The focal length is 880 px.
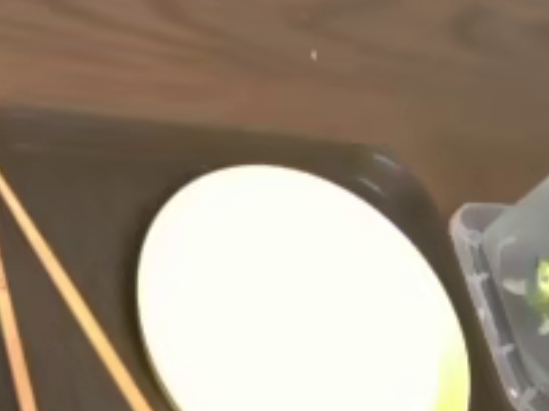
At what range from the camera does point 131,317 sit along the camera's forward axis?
42.3 centimetres

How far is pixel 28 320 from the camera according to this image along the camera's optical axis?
0.394 meters

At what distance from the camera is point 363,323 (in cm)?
49.1

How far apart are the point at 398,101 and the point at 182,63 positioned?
15.4 centimetres

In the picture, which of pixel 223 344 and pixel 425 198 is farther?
pixel 425 198

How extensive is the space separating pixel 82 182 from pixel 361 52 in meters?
0.250

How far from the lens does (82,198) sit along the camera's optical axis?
0.448 meters

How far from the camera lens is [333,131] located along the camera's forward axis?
575mm

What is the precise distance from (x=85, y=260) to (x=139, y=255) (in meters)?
0.030

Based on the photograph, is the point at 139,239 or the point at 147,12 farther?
the point at 147,12

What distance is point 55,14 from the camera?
0.519 meters

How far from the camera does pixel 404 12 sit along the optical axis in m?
0.680

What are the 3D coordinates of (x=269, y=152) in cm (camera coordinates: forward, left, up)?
(53.2, 0.5, 3.0)

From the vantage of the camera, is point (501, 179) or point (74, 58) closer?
point (74, 58)

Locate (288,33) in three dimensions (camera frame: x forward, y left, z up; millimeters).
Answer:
(607, -5, 111)

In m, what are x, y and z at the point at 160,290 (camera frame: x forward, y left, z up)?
(0.437, 0.056, -0.042)

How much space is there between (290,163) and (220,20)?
114 millimetres

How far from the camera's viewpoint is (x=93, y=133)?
0.475 metres

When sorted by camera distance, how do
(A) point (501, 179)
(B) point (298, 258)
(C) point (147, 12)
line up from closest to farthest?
(B) point (298, 258), (C) point (147, 12), (A) point (501, 179)

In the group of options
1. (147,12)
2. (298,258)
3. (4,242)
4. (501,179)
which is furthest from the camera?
(501,179)

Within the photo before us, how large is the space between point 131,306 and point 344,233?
0.457ft

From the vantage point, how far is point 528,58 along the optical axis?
71.8 cm

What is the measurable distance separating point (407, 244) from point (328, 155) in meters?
0.076
